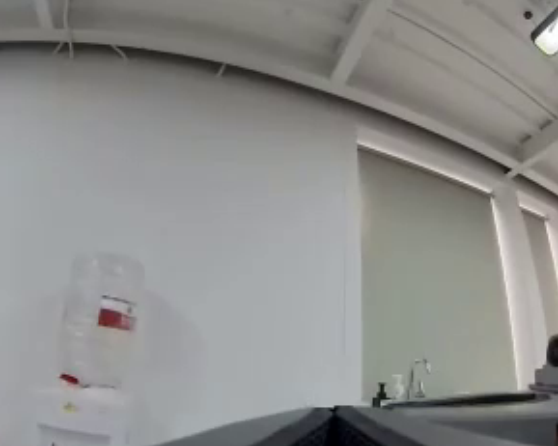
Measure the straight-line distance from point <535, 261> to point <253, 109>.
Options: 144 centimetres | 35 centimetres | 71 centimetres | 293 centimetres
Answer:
293 centimetres
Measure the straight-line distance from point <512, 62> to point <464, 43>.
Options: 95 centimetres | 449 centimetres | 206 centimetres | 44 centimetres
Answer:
44 centimetres
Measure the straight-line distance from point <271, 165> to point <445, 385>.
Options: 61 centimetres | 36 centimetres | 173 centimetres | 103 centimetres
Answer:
173 centimetres
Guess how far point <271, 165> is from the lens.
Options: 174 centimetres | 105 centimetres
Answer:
174 centimetres
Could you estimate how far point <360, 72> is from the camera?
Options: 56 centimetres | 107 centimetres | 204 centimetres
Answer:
204 centimetres
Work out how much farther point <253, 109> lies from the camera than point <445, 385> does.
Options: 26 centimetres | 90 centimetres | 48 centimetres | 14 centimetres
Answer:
48 centimetres
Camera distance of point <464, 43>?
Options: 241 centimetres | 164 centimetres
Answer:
164 centimetres
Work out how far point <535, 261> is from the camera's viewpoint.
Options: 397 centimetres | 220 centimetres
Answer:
220 centimetres
